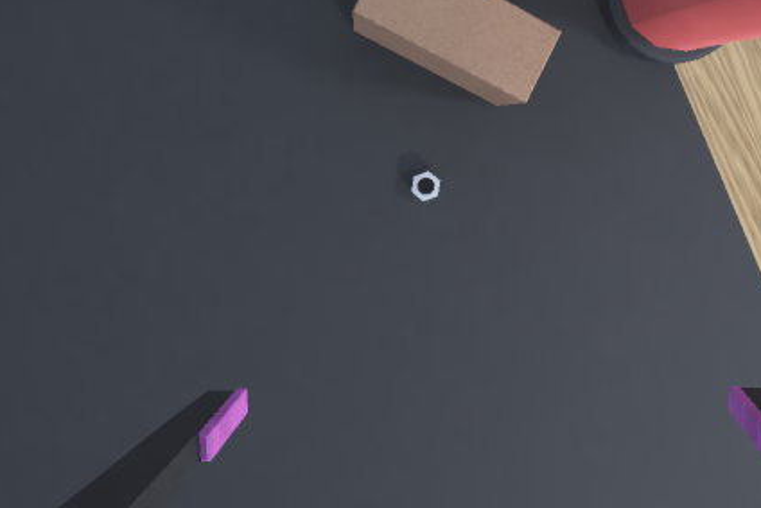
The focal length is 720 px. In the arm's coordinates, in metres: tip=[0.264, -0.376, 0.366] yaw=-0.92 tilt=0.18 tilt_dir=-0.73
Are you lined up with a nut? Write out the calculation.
Nut: pixel (435, 185)
Going straight down, the gripper lands at: (403, 216)
Error right in the image: about 0.019 m
Error up in the image: about 0.018 m
Image right, in the arm's axes = (cos(yaw), sin(yaw)) = (cos(-0.92), sin(-0.92)) = (0.606, -0.796)
Image up, in the arm's axes = (-sin(yaw), cos(yaw)) = (0.796, 0.606)
Move = error right * image right + error up * image up = 0.019 * (0.606, -0.796) + 0.018 * (0.796, 0.606) = (0.026, -0.004) m
Target = tip + move = (0.264, -0.376) + (0.026, -0.004) = (0.290, -0.380) m
Length of the move = sqrt(0.026^2 + (-0.004)^2) = 0.026 m
Lined up (within 0.02 m)? 0.026 >= 0.02, so no
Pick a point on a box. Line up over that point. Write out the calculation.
Box: pixel (453, 26)
Going straight down, the gripper lands at: (403, 216)
Error right in the image: about 0.022 m
Error up in the image: about 0.104 m
Image right, in the arm's axes = (cos(yaw), sin(yaw)) = (cos(-0.92), sin(-0.92)) = (0.606, -0.796)
Image up, in the arm's axes = (-sin(yaw), cos(yaw)) = (0.796, 0.606)
Move = error right * image right + error up * image up = 0.022 * (0.606, -0.796) + 0.104 * (0.796, 0.606) = (0.096, 0.046) m
Target = tip + move = (0.264, -0.376) + (0.096, 0.046) = (0.360, -0.330) m
Length of the move = sqrt(0.096^2 + 0.046^2) = 0.106 m
Lined up already (within 0.02 m)? 0.106 >= 0.02, so no
